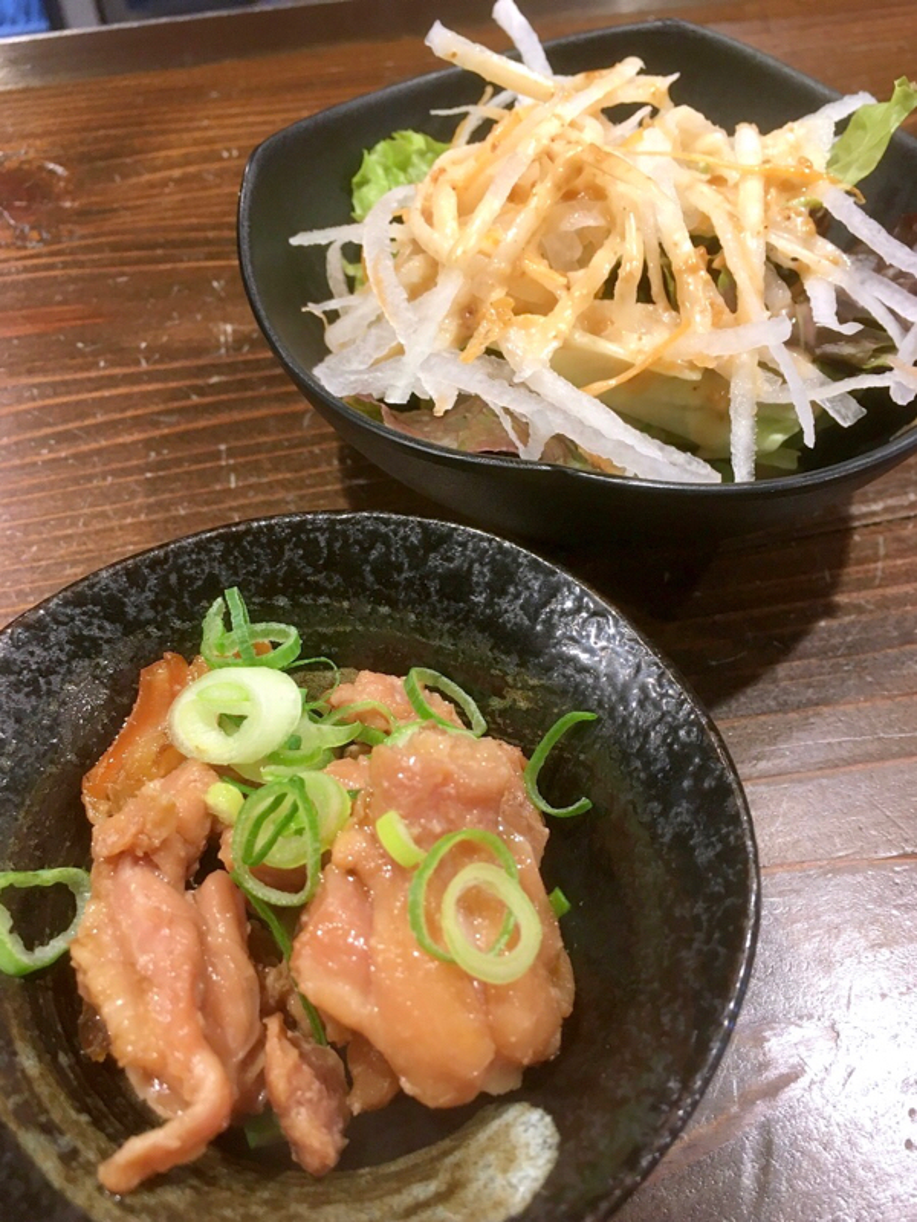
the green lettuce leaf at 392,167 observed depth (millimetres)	343
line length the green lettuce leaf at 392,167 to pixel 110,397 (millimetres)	92
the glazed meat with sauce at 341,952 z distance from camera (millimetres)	203
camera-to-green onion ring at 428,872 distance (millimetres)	202
